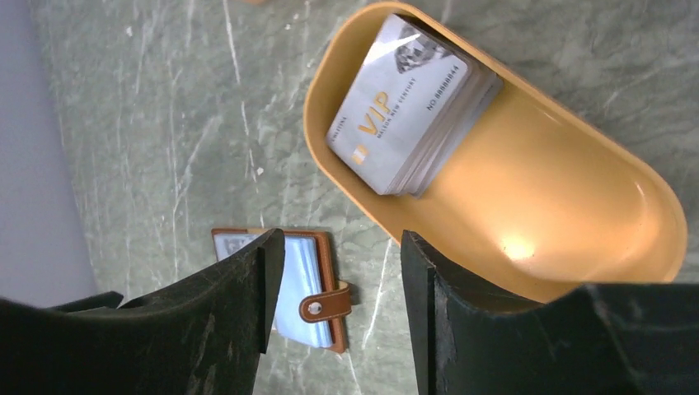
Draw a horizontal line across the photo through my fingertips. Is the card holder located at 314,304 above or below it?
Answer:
Below
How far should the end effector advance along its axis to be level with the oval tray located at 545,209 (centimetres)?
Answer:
About 3.4 cm
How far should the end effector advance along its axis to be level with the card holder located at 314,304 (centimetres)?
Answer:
About 2.7 cm
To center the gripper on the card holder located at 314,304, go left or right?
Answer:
Left
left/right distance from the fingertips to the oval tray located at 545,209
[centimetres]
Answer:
10.5 cm to the right
